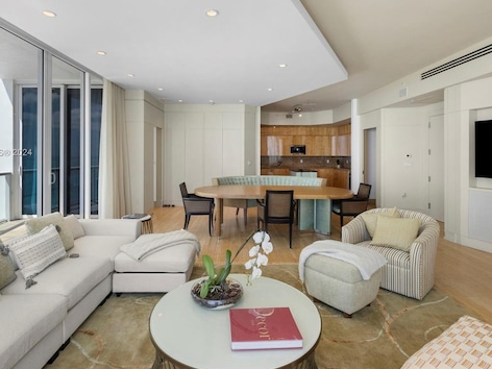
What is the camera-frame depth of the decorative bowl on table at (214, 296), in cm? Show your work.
Edges: (191, 294), (243, 291)
True size across the line of sight ≈ 34.5 cm
Apparent size = √((243 − 191)² + (294 − 291)²) = 52 px
Focal length ≈ 270 px
Depth = focal length × true size / apparent size = 270 × 34.5 / 52 = 179.1 cm
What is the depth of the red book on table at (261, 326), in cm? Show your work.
Edges: (230, 330), (298, 327)
True size across the line of sight ≈ 37.4 cm
Apparent size = √((298 − 230)² + (330 − 327)²) = 68 px
Depth = focal length × true size / apparent size = 270 × 37.4 / 68 = 148.5 cm
